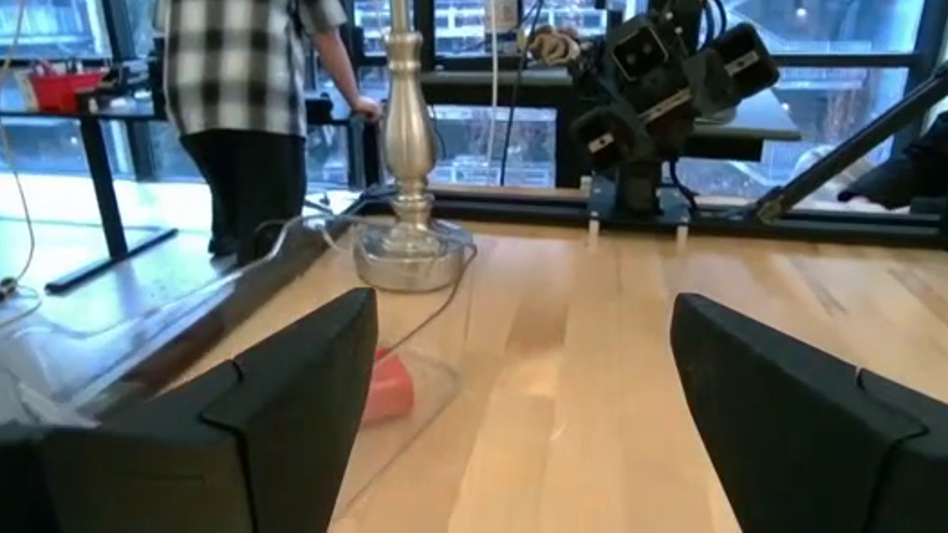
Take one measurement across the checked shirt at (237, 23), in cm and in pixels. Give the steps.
True size ~ 55.0 cm
Edge pixels: (154, 22), (338, 25)
Apparent size = sqrt((338 - 154)**2 + (25 - 22)**2) = 184 px
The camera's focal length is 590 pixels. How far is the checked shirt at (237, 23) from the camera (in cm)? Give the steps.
Distance = focal length * true size / apparent size = 590 * 55.0 / 184 = 176.4 cm
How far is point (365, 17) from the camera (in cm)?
296.2
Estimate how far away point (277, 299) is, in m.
0.579
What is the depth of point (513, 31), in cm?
147.0
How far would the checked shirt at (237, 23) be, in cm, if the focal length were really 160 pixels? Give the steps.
Distance = focal length * true size / apparent size = 160 * 55.0 / 184 = 47.8 cm
